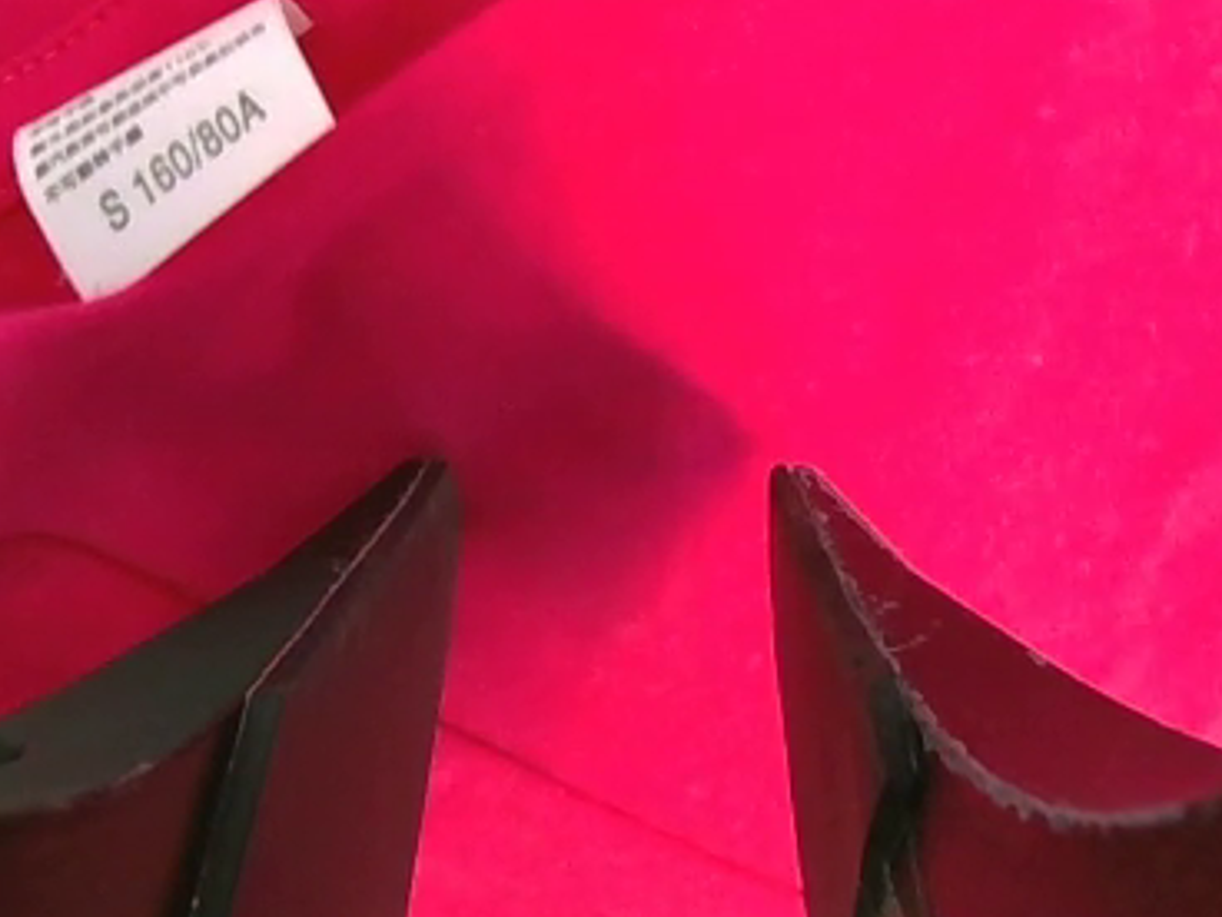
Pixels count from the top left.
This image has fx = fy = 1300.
> Is the white size label @ (161,151) or the red cloth @ (1127,121) the nearer one? Answer in JSON.
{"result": "white size label"}
> longest dimension the white size label @ (161,151)
Give it in cm. Answer in JSON.
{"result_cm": 2.3}
